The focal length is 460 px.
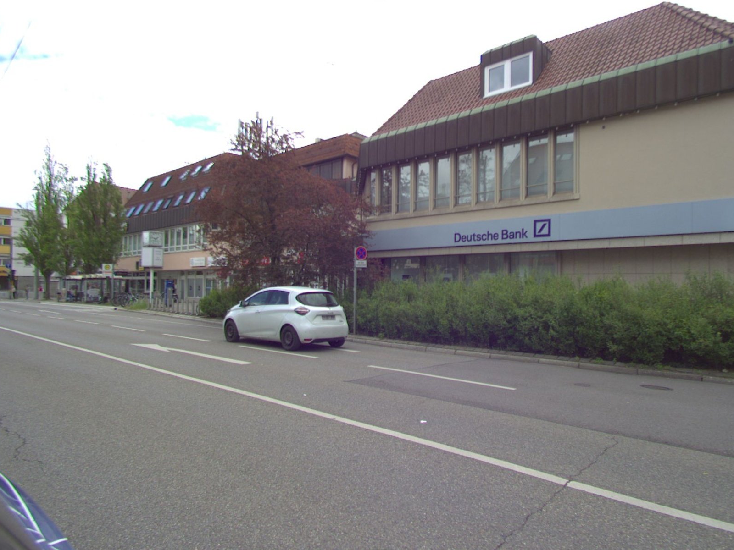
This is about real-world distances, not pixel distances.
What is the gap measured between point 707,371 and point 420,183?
45.7 feet

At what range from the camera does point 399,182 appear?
68.7 ft

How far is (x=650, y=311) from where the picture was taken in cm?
843

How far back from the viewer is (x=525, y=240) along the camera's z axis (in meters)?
16.2

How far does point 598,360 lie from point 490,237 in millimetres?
8418

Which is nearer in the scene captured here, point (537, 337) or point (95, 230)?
point (537, 337)

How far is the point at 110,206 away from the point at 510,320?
42.1m

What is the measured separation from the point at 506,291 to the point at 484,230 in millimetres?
5927

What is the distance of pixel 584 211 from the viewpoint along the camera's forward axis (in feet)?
49.0

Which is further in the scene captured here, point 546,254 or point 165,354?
point 546,254

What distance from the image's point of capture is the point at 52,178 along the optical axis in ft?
185

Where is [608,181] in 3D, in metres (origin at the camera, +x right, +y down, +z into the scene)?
(7.78, -2.92, 14.47)

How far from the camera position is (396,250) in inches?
797

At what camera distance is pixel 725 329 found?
7825 millimetres

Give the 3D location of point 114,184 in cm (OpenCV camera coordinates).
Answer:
(-2280, -795, 4239)

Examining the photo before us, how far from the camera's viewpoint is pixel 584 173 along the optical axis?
15.0 m

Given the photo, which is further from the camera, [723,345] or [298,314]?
[298,314]

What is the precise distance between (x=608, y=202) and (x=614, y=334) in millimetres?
7107

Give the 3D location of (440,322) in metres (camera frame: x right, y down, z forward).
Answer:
(1.90, 1.18, 11.68)

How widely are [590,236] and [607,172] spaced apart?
6.75 ft

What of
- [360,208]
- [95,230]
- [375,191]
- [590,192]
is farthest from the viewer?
[95,230]

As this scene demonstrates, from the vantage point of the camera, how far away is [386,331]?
1354 centimetres

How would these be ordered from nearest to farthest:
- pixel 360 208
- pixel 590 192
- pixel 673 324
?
pixel 673 324 → pixel 590 192 → pixel 360 208
